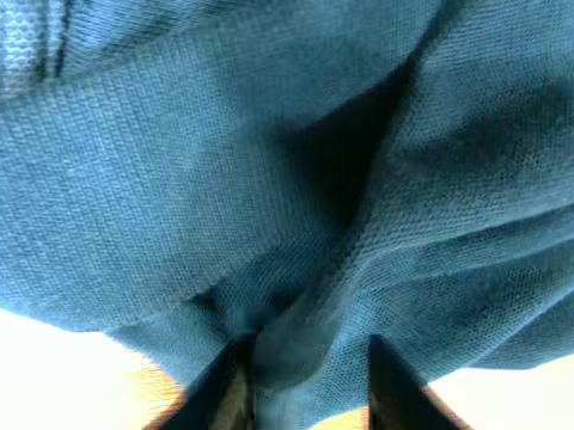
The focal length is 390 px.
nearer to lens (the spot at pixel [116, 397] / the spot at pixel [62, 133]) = spot at pixel [62, 133]
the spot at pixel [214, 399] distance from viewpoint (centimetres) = 6.4
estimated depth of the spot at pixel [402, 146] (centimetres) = 8.8
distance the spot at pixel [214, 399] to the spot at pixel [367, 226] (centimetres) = 4.5
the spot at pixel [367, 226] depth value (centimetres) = 8.3
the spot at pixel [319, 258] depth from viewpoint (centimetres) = 9.6
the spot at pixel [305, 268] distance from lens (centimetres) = 9.7
